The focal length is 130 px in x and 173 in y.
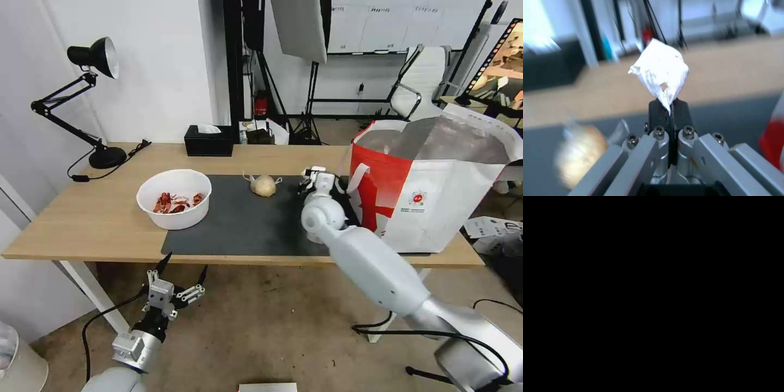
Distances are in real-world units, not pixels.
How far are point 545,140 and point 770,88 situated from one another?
542mm

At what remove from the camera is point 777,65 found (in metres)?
0.386

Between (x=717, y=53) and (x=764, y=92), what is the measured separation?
19.7cm

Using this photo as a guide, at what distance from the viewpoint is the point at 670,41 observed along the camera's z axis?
2725 millimetres

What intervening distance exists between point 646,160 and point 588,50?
72.9 centimetres

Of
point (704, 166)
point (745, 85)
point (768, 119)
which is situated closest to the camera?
point (704, 166)

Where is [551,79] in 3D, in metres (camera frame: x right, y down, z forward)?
(-0.340, -0.044, 0.436)

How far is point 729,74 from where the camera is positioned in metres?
0.383

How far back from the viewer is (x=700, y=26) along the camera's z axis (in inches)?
100.64

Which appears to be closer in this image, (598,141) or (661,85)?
(661,85)

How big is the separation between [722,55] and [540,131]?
0.565 m

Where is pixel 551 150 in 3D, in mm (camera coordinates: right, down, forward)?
(-216, 85, 276)

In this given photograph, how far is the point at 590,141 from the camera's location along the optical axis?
21.6 cm

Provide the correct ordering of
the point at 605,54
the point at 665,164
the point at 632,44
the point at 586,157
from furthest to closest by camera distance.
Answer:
the point at 632,44 → the point at 605,54 → the point at 586,157 → the point at 665,164

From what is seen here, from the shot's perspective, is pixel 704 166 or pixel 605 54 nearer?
pixel 704 166

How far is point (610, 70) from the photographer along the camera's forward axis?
488mm

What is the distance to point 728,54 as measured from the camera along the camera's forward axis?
1.523 ft

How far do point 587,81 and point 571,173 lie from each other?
309mm

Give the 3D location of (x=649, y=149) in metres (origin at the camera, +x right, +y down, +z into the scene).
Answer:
(-0.003, 0.023, 0.076)

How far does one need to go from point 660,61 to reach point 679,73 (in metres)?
0.020

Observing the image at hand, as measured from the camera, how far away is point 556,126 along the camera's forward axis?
0.323 m

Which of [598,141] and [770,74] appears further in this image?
[770,74]

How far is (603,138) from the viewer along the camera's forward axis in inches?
9.76
